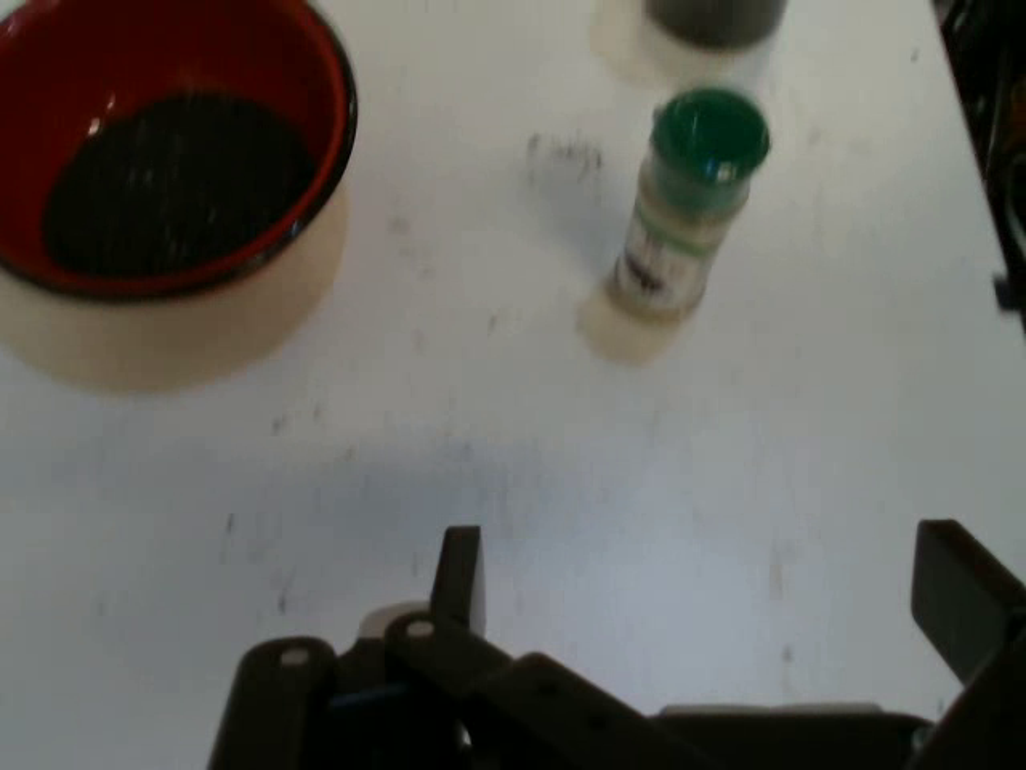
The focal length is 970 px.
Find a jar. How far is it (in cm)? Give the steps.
Location: (710, 135)
Opposite edges: (638, 189), (735, 217)
Span in pixels = sqrt((735 - 638)^2 + (217 - 189)^2) = 101 px
Real span ≈ 3.5 cm
Distance from the camera = focal length * real span / span in pixels = 970 * 3.5 / 101 = 33.6 cm
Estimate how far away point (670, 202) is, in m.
0.33
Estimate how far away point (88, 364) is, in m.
0.39
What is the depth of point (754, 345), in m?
0.40
